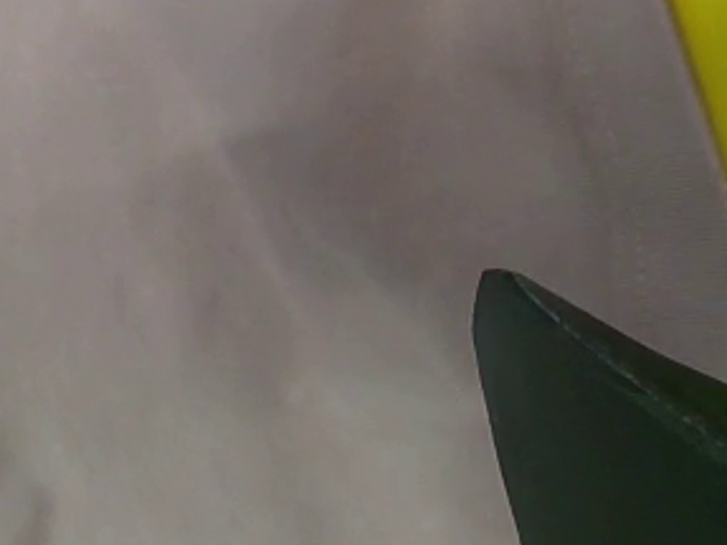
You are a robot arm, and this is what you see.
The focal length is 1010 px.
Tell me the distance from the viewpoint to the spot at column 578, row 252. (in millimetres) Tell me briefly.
Roughly 208 mm.
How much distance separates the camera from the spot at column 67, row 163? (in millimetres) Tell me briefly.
Roughly 212 mm from the viewpoint.
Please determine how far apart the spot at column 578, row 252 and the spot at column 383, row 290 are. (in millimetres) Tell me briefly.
Roughly 40 mm.
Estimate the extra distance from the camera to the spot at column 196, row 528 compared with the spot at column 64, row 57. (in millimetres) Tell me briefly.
Close to 31 mm.
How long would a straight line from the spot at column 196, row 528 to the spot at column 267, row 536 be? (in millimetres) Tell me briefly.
About 17 mm, straight-line.
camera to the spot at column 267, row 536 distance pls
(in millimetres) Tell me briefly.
It's 235 mm away.
